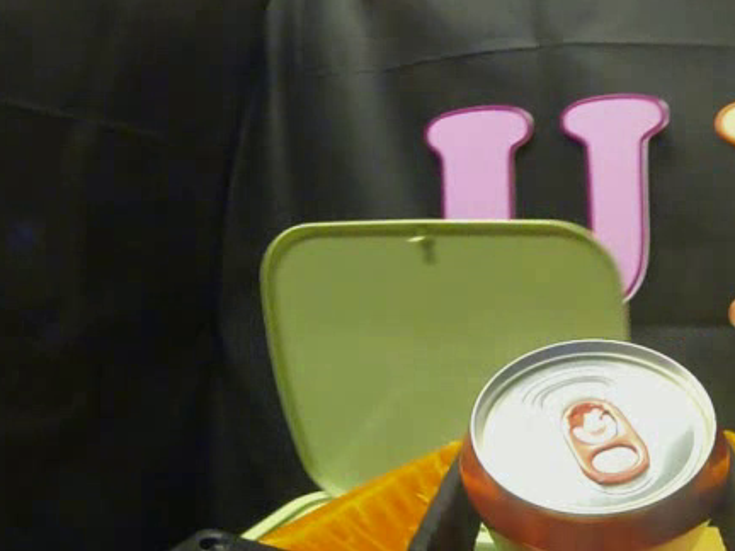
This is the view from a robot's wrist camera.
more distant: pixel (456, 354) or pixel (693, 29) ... Pixel (693, 29)
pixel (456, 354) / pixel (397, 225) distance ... 0.073 m
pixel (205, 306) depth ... 0.783 m
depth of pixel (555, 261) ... 0.223 m
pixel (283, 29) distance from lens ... 0.779 m
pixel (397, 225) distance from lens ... 0.246 m
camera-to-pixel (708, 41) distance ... 0.467 m
